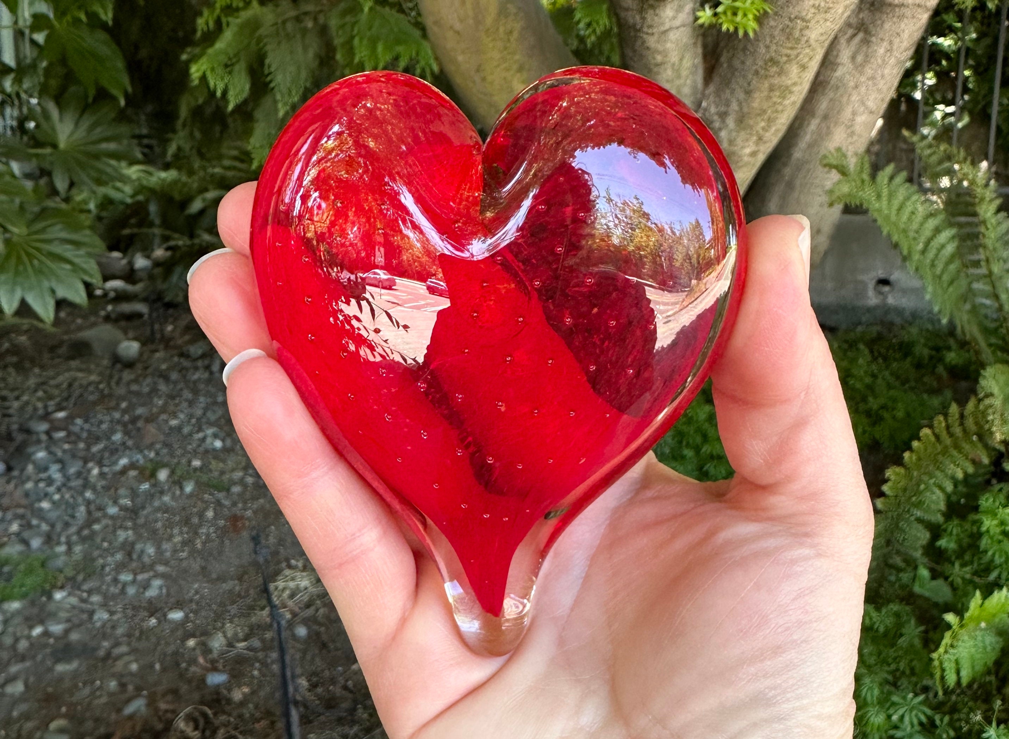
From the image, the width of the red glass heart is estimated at 92 mm.
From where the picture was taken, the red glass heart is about 249 mm away.
